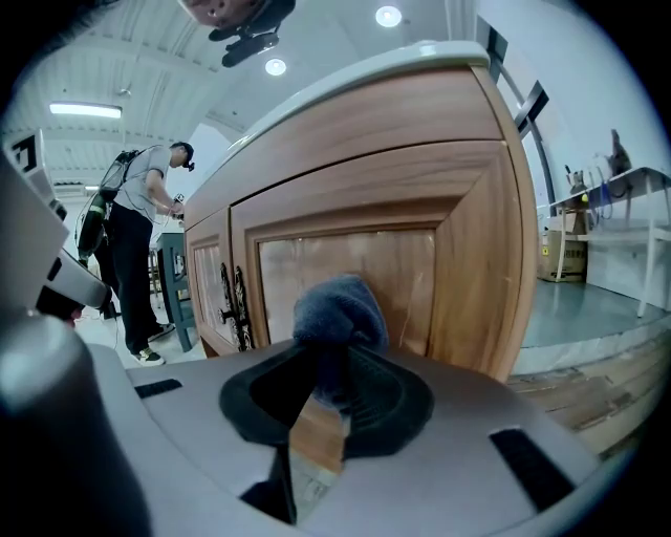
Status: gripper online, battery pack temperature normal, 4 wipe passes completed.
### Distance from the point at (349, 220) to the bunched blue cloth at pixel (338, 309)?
61 mm

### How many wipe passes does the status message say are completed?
4 wipe passes

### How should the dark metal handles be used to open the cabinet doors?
Grip one firmly and pull gently.

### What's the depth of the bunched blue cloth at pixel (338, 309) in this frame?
101 mm

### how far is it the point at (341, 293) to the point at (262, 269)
104 mm

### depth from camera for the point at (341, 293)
107 mm

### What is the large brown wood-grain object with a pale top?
It is a wooden cabinet with doors.

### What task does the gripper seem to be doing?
It seems to be wiping down the front of a piece of furniture.

